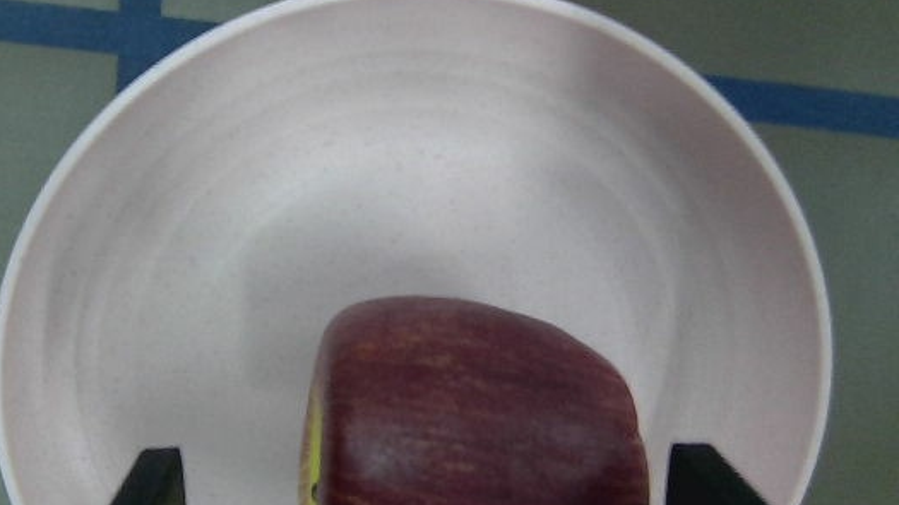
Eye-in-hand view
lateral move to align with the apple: right: 8 mm
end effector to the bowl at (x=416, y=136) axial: 48 mm
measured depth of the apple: 137 mm
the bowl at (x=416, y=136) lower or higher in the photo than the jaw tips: higher
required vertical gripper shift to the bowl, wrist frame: up: 63 mm
